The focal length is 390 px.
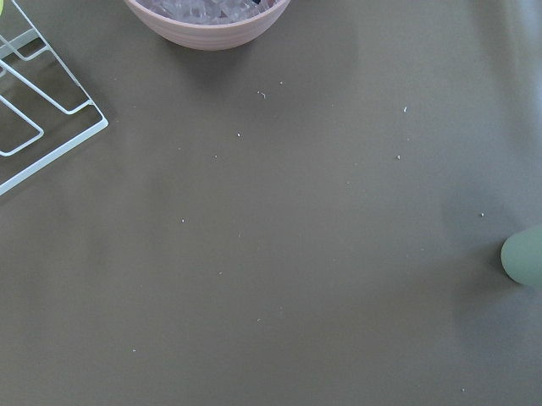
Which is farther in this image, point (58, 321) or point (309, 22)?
point (309, 22)

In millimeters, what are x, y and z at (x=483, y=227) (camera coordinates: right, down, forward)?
(238, 25, 440)

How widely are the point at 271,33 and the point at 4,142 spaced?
31.0 cm

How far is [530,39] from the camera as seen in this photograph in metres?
0.495

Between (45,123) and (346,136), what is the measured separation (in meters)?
0.323

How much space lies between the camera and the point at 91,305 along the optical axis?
0.382 metres

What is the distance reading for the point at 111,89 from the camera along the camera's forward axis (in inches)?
16.72

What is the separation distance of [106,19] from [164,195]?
0.701ft

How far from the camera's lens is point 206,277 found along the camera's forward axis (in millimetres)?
398

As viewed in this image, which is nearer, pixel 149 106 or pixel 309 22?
pixel 149 106

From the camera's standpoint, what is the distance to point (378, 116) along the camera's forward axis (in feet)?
1.484

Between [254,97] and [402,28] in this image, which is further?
[402,28]

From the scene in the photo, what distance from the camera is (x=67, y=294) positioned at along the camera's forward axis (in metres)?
0.381

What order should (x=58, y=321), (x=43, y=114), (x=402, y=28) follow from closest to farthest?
(x=58, y=321) < (x=43, y=114) < (x=402, y=28)

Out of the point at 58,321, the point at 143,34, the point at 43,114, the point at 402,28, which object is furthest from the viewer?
the point at 402,28

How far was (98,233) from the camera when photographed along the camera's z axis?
0.395m

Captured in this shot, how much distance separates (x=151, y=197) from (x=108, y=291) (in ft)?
0.332

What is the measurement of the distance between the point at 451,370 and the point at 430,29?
0.395m

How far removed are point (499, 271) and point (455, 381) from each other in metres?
0.127

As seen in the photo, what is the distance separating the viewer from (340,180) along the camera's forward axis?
43.3 cm

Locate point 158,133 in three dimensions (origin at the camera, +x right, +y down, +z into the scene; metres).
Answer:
(-0.120, -0.077, 0.421)

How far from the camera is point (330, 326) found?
15.84 inches

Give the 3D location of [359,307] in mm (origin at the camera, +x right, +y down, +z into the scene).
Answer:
(91, 106, 409)
